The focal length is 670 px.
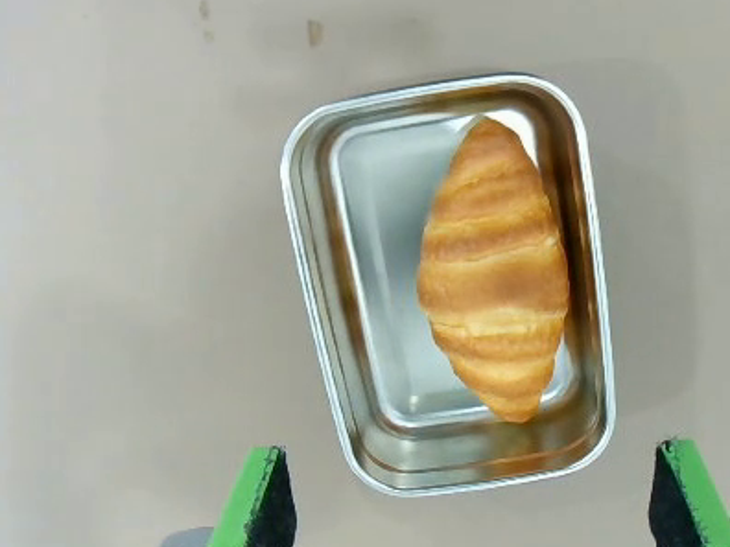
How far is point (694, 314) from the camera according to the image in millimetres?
321

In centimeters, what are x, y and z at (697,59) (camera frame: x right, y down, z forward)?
(16.0, -10.6, 28.7)

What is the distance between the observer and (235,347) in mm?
361

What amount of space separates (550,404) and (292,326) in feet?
0.467

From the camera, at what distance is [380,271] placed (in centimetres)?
33.7

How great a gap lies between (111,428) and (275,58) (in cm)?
24.1

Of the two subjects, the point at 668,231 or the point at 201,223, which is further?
the point at 201,223

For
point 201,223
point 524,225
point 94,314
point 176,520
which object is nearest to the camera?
point 524,225

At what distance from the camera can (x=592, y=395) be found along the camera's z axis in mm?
309

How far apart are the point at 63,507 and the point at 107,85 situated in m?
0.282

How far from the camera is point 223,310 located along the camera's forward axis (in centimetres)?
35.6

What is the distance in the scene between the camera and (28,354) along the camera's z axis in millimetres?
384

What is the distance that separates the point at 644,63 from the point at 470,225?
0.119 meters

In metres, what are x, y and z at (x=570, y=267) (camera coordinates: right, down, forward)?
(0.097, -0.003, 0.307)

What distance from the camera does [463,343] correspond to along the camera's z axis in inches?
11.78

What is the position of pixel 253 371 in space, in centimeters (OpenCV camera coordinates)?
(-6.2, 5.3, 36.3)

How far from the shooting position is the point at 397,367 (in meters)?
0.349

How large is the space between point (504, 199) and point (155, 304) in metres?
0.200

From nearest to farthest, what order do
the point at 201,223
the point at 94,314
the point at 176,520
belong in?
the point at 201,223 → the point at 94,314 → the point at 176,520

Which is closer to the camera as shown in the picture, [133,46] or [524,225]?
[524,225]

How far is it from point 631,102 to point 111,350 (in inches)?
12.39

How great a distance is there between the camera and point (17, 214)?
1.180 ft

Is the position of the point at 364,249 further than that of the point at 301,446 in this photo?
No
